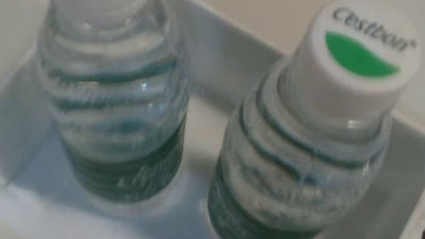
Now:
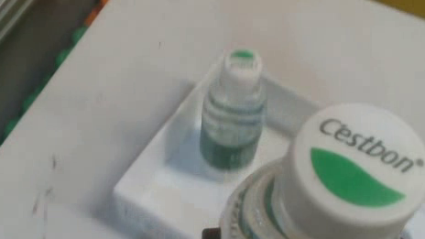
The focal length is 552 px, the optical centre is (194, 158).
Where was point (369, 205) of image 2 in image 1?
moved
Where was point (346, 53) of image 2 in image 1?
out of view
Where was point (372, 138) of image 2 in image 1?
moved
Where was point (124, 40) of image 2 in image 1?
out of view
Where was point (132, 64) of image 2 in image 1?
out of view
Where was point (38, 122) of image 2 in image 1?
out of view
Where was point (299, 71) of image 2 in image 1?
[264, 11]
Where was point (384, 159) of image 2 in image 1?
moved
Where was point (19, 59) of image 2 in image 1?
out of view
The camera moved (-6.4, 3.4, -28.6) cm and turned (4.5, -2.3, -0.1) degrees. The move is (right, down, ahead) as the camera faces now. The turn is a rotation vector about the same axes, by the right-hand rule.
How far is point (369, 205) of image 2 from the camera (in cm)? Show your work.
Match in image 1: it moved, so can't triangulate
Depth by eye: about 11.8 cm
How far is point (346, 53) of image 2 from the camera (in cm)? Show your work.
Match in image 1: out of view, so can't triangulate
Depth by eye: about 70.1 cm
